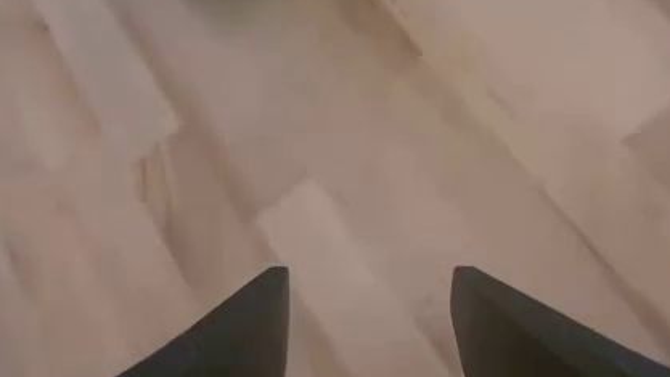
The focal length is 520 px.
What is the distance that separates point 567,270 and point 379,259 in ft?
0.305

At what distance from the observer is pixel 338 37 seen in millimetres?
319

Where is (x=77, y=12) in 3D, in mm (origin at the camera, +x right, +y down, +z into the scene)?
(-184, -127, 370)

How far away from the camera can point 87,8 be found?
36.9cm

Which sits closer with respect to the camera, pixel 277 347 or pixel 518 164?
pixel 277 347

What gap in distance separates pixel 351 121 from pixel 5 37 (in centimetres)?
27.3

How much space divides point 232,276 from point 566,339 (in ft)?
0.780

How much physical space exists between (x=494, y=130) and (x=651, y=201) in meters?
0.084

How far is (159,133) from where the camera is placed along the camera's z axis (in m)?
0.327

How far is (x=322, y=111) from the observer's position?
307 millimetres

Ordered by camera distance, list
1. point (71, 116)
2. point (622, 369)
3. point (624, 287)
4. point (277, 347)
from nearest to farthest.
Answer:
1. point (622, 369)
2. point (277, 347)
3. point (624, 287)
4. point (71, 116)

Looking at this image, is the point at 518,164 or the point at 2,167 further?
the point at 2,167

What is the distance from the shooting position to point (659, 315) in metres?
0.242

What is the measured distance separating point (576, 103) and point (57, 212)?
1.032 feet

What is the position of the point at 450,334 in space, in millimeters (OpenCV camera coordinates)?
(57, 73, 259)

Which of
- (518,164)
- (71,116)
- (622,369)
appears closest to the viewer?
(622,369)

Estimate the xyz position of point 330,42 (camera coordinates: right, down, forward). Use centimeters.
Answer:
(-0.3, -8.9, 31.9)

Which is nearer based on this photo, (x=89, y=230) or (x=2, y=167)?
(x=89, y=230)

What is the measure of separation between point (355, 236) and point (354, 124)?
2.58 inches

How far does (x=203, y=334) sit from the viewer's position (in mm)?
73

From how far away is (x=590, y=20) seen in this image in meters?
0.289

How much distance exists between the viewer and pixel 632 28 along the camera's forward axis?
282mm

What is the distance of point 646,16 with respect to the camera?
28.3 centimetres
